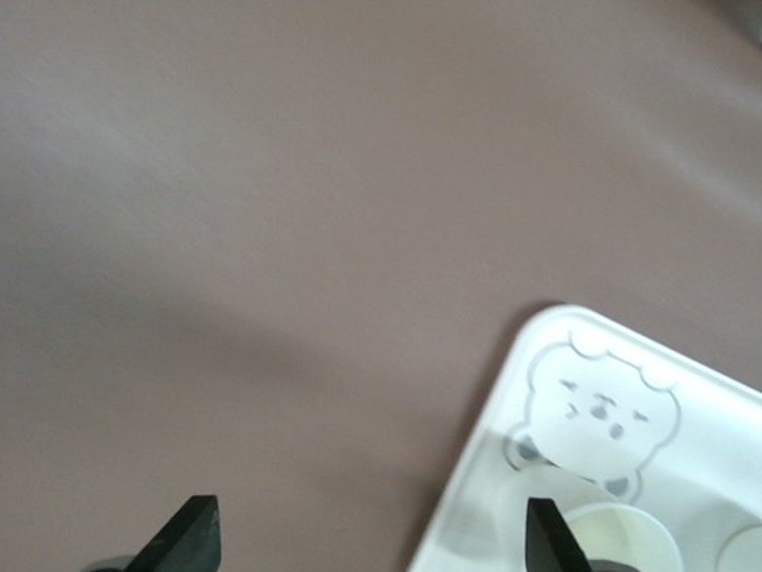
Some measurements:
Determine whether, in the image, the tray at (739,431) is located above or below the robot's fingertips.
above

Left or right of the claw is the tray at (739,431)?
right

